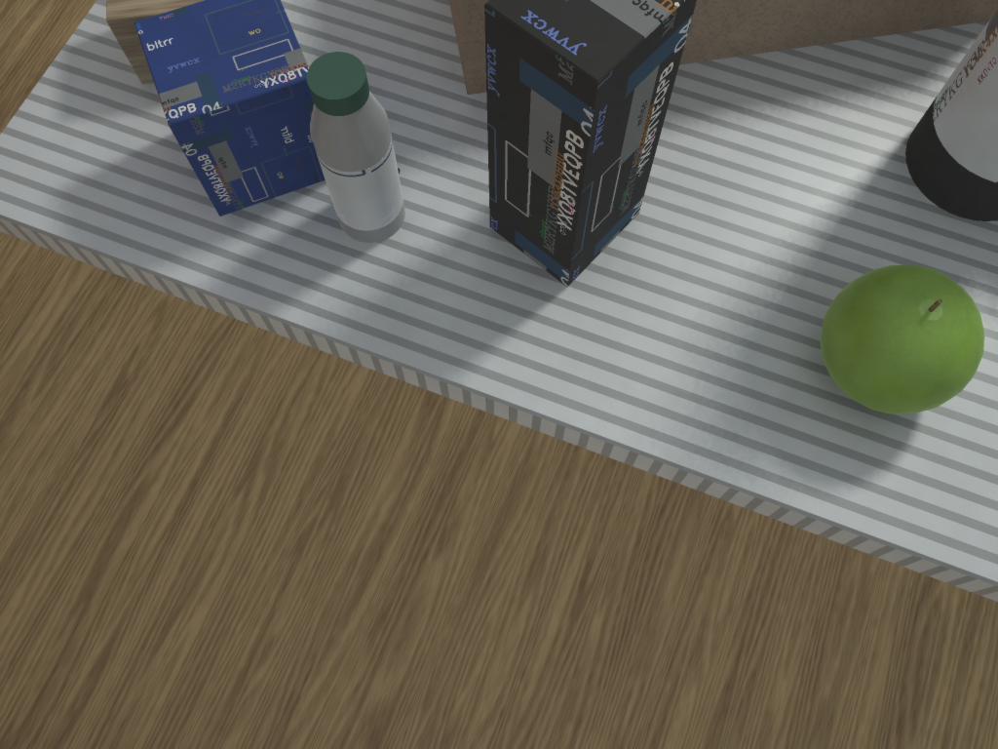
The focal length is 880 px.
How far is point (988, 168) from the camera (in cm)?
51.8
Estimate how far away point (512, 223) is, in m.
0.533
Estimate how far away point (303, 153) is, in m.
0.542
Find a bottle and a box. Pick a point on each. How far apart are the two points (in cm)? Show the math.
Bottle: at (355, 148), depth ≈ 47.0 cm
Box: at (235, 98), depth ≈ 48.3 cm
Offset across the image ≈ 7.5 cm
Depth offset = 48.3 - 47.0 = 1.3 cm
Distance = √(offset across the image² + depth offset²) = √(7.5² + 1.3²) = 7.6 cm
